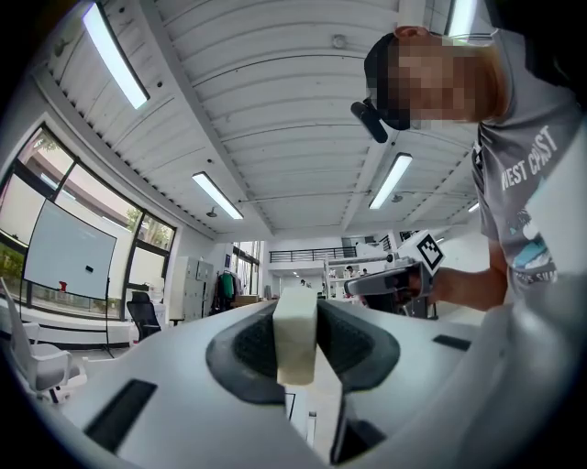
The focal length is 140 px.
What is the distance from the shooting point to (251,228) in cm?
384.0

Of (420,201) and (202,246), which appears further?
(202,246)

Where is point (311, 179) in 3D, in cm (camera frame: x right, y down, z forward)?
(25.1, -87.2, 212.9)

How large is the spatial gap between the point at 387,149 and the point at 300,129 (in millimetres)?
1221

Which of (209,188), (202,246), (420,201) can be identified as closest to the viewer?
(209,188)

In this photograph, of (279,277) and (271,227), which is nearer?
(271,227)

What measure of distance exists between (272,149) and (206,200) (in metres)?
1.78

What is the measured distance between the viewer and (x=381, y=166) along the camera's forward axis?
5.958ft

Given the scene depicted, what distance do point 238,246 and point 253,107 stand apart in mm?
4654

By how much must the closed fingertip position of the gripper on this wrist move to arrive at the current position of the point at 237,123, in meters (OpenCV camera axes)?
(-0.659, -1.279, 1.117)

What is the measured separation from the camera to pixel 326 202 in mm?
2761

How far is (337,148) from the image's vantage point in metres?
1.60

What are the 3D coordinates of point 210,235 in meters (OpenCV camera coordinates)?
(-2.557, 0.084, 3.764)

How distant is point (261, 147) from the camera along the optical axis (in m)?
1.56

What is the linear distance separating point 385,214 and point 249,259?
468.4cm

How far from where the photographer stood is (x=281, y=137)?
1456 mm

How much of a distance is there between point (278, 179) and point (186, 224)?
2.73 m

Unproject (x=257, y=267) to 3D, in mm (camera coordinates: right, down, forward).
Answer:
(-1490, 1321, 5162)

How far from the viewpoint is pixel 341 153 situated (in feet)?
5.46

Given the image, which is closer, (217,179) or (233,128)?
(233,128)

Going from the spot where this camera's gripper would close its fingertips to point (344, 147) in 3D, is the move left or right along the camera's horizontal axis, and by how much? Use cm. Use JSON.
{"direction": "right", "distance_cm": 62.7}

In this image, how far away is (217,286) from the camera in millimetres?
3351

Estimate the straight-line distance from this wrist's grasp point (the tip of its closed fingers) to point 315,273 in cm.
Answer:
578.9

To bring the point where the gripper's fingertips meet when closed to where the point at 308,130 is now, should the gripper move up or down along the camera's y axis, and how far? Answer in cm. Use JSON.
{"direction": "up", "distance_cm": 124.1}

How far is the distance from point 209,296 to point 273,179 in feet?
10.41

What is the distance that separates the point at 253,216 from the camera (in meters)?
3.18

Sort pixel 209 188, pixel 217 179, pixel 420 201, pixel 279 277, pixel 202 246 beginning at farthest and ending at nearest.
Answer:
pixel 279 277 > pixel 202 246 > pixel 420 201 > pixel 217 179 > pixel 209 188
